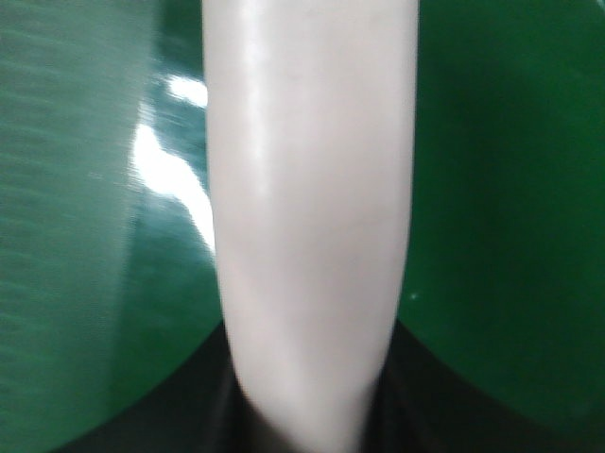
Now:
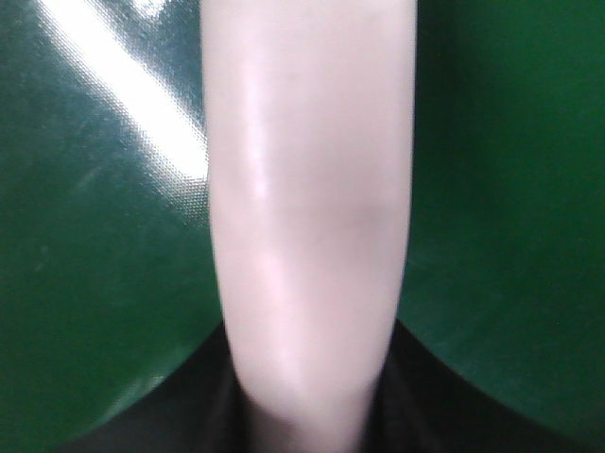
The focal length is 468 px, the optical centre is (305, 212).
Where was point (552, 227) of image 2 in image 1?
[509, 322]
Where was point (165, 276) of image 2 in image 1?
hidden
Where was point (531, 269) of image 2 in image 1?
[498, 347]
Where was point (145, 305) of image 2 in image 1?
hidden
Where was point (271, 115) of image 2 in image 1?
moved
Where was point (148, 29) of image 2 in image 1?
hidden
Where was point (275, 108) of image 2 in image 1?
moved
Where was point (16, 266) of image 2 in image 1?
[189, 325]
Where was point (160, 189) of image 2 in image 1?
hidden
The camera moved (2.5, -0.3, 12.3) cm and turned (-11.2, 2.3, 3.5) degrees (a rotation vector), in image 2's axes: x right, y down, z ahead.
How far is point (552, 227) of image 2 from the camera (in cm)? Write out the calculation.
In image 1: (509, 322)
Lens distortion: small
With the camera's turn undone = (509, 322) rotated by (11.2, -2.3, -3.5) degrees = (486, 216)
Parallax in x = 486 − 552 = -66 px
Pixels from centre = 486 − 305 = 181 px
Depth = (focal length × move right − pixels from centre × move ahead) ÷ parallax = (468 × 2.5 − 181 × 12.3) ÷ (-66) = (1170 − 2226.3) ÷ (-66) = -1056.3 ÷ (-66) = 16.0 cm
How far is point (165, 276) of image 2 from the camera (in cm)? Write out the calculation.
In image 1: hidden, so can't triangulate
Depth by eye ≈ 17.0 cm
